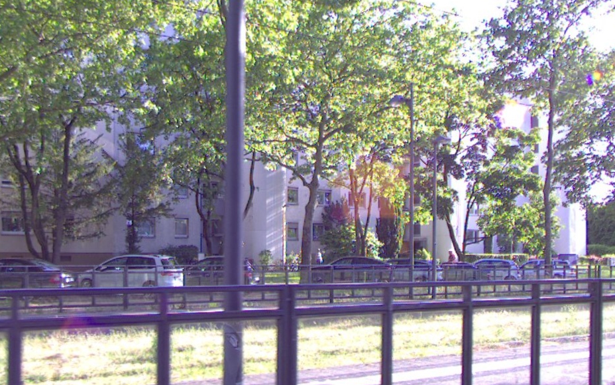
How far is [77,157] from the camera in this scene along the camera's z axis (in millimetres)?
37973

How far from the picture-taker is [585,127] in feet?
129

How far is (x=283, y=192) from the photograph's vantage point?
52.9 m

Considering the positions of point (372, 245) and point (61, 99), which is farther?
point (372, 245)

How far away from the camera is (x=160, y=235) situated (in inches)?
1778

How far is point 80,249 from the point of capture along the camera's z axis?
41.1 metres

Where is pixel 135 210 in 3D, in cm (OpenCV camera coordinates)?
(-1073, 104, 3988)

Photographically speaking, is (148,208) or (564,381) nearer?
(564,381)

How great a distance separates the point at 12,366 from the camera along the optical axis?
7.61m

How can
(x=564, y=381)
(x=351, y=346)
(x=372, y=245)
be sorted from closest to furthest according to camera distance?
(x=564, y=381), (x=351, y=346), (x=372, y=245)

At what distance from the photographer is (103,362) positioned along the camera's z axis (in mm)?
7802

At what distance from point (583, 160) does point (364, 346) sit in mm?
37331

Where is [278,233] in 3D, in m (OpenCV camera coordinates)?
(-2.19, 2.83, 46.96)

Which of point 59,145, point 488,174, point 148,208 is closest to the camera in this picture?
point 59,145

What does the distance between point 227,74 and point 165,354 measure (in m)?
6.05

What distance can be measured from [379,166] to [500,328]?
41284mm

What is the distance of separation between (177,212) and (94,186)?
1046cm

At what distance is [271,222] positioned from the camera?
46.6m

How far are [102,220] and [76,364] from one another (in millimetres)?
36270

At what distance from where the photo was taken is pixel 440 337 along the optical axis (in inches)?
438

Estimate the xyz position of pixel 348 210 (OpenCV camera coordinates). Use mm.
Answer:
(3258, 1489, 54530)

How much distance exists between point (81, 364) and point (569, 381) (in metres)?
5.45

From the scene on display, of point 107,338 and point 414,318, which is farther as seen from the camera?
point 414,318
